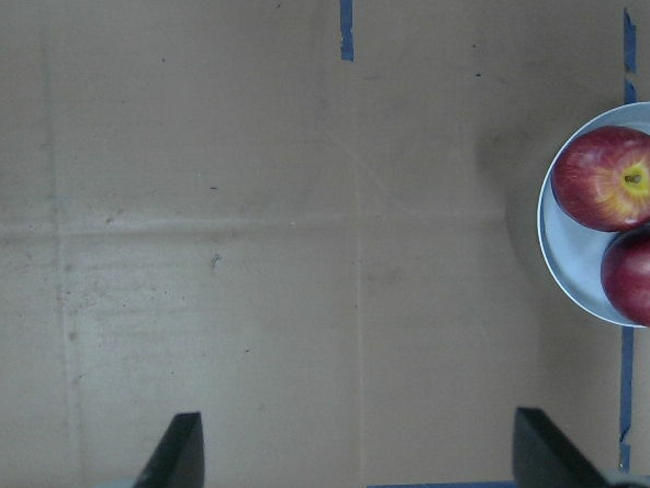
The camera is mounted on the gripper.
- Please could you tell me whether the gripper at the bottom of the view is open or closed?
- It is open
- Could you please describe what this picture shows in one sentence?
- A pale blue round dish holding red apples sits at the right edge of a brown, cardboard-like surface marked with strips of blue tape, with two dark gripper tips at the bottom.
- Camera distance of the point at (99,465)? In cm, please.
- Roughly 44.3 centimetres.
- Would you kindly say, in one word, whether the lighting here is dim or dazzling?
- Dim
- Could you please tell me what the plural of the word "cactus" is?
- Cacti or cactuses
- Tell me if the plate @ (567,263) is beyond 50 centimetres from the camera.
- No.
